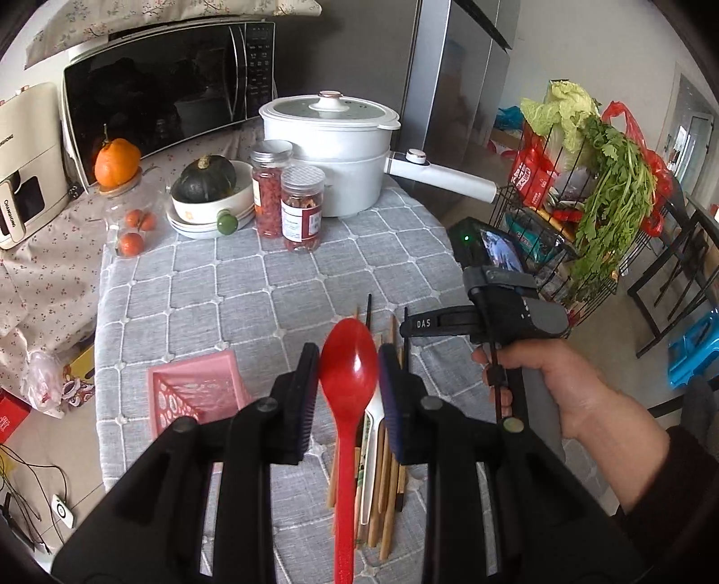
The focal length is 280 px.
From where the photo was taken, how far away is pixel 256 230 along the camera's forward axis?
1.424 ft

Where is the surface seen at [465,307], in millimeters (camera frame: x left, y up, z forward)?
(-88, -18, 192)

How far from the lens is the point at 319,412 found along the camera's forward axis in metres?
0.26

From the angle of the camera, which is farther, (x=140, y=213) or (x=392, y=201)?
(x=392, y=201)

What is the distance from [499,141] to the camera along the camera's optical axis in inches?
79.41

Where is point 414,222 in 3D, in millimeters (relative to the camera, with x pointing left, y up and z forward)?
(-124, 111, 491)

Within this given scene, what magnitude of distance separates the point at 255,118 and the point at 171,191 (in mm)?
286

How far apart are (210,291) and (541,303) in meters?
0.37

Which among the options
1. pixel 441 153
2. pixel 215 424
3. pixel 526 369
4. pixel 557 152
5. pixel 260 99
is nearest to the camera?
pixel 215 424

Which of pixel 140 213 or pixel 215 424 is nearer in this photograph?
pixel 215 424

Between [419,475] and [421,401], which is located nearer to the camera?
[421,401]

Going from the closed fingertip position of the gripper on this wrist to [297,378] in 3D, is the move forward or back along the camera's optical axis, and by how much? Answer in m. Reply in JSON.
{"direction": "back", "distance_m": 0.035}

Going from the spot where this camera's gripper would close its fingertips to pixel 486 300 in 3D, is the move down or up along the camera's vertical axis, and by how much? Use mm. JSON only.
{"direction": "up", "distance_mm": 22}

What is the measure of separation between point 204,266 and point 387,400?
1.189 feet

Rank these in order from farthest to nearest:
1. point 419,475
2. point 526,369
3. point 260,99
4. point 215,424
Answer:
point 260,99
point 419,475
point 526,369
point 215,424

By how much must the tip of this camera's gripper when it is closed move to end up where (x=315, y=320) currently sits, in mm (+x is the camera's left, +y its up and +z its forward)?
(39, -10, 201)

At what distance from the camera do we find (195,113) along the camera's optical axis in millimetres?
417

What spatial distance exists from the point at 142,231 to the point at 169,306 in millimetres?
190

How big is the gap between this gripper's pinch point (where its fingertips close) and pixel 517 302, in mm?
118

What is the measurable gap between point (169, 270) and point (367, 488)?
38.6cm

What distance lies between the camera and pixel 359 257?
0.41 meters

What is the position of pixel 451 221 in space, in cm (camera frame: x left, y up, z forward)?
(-42.8, 25.0, 105.9)

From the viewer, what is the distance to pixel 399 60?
461 millimetres

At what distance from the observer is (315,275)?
1.252 ft

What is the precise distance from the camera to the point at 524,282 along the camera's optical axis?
0.19m

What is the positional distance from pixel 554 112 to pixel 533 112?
0.04 meters

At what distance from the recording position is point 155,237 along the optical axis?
398mm
